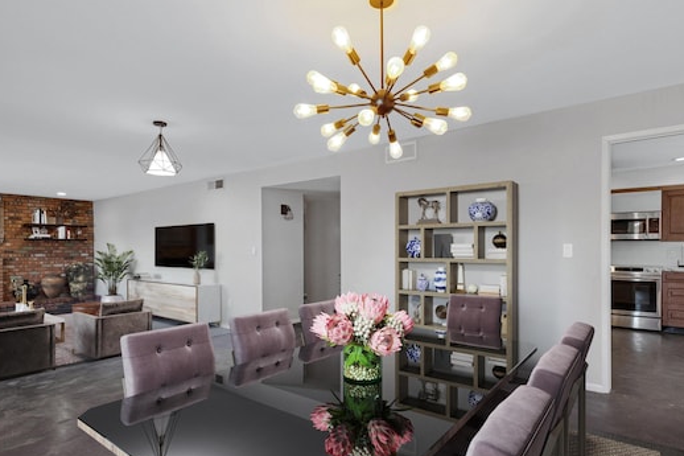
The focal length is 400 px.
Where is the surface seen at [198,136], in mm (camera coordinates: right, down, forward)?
(-1534, -966, 4347)

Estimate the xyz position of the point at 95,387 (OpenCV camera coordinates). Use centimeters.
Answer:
(-218, 142, 349)

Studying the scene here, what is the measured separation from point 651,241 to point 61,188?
1011 centimetres

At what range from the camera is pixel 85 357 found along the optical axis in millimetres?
4410

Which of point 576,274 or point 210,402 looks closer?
point 210,402

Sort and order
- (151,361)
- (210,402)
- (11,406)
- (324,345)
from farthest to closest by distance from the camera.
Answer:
(11,406) > (324,345) > (151,361) > (210,402)

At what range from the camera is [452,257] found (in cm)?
395

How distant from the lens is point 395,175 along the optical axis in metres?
4.51

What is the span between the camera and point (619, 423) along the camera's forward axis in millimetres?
2714

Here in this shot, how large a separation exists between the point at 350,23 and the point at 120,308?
12.9ft

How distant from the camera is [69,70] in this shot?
2.74 metres

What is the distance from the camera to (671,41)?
96.1 inches

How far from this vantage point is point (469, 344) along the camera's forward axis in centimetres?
237

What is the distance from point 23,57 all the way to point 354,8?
2115 millimetres

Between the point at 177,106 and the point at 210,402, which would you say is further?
the point at 177,106

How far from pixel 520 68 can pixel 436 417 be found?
2395 millimetres

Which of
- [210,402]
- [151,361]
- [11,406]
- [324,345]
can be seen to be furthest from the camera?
[11,406]

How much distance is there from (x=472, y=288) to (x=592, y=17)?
7.67ft

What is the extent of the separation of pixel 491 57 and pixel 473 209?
151 centimetres

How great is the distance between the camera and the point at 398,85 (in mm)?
3022

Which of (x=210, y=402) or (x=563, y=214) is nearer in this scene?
(x=210, y=402)

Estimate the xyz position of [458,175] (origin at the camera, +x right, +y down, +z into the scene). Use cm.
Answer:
(117, -52, 408)

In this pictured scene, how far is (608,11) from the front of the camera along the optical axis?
212 cm
